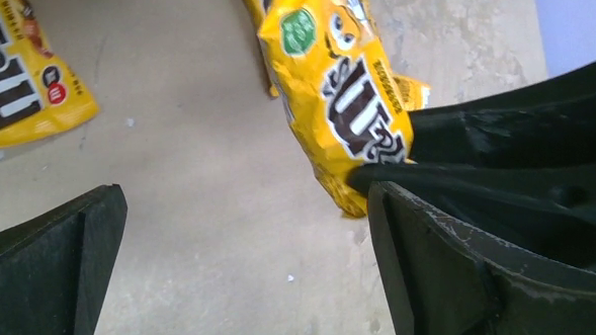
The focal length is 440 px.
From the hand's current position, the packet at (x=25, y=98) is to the left.
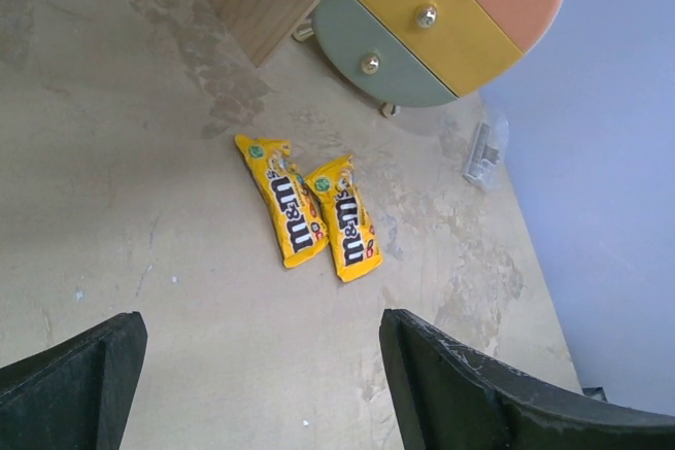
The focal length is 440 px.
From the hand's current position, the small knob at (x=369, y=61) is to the right.
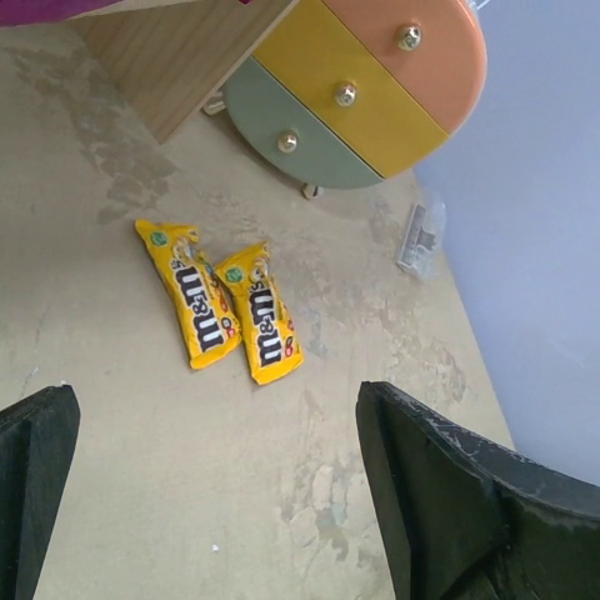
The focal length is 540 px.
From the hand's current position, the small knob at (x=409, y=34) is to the right.
